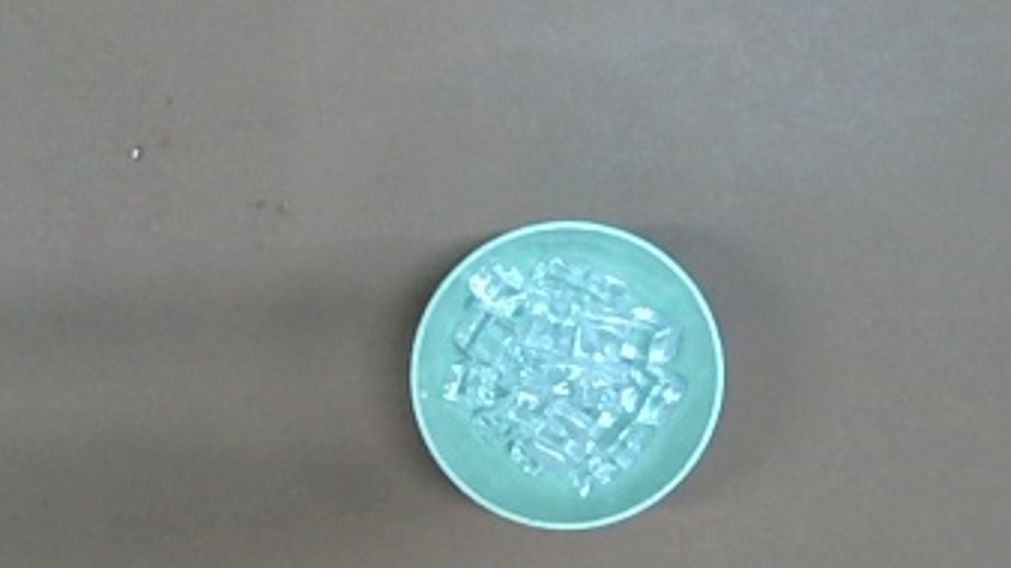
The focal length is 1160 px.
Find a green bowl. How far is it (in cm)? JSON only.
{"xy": [480, 464], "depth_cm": 52.3}
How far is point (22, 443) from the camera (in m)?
0.554
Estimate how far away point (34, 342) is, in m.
0.549
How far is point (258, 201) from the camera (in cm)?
54.1
